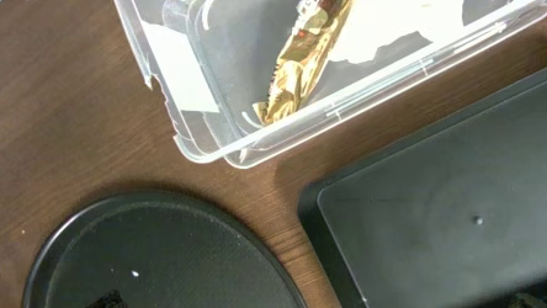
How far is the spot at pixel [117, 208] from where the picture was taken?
Its depth is about 44.9 centimeters.
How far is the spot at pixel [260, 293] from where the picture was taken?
Its depth is about 39.8 centimeters.
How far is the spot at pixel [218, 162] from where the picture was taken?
Its depth is about 41.4 centimeters.
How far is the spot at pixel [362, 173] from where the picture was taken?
Its depth is about 36.2 centimeters.
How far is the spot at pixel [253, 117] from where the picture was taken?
Its depth is about 39.3 centimeters.
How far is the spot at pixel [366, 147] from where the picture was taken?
Its depth is about 36.1 centimeters.
